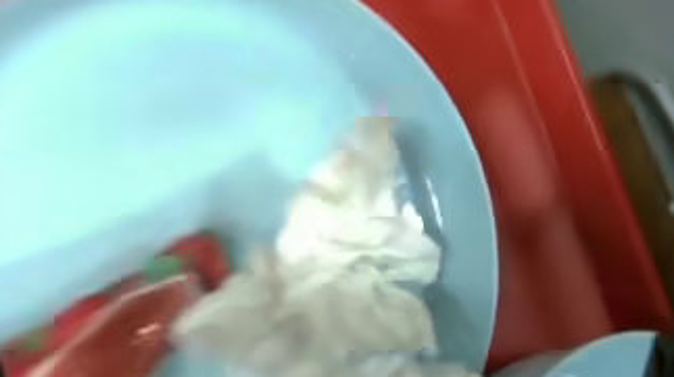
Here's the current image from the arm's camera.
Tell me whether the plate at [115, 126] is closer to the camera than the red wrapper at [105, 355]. no
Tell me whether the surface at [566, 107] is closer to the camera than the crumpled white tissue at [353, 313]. no
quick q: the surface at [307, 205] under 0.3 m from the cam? yes
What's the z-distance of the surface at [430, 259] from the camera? Approximately 22.0 cm.
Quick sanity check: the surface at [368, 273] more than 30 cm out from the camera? no
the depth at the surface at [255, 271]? Estimated at 20.5 cm.
